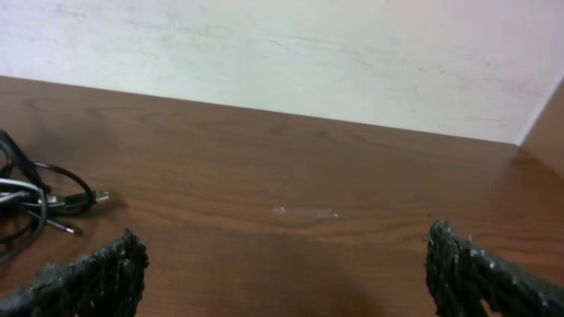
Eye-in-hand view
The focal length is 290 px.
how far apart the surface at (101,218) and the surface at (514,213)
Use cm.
54.7 cm
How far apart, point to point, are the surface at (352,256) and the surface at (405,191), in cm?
Looks like 17.0 cm.
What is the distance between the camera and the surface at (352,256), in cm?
30.7 cm.
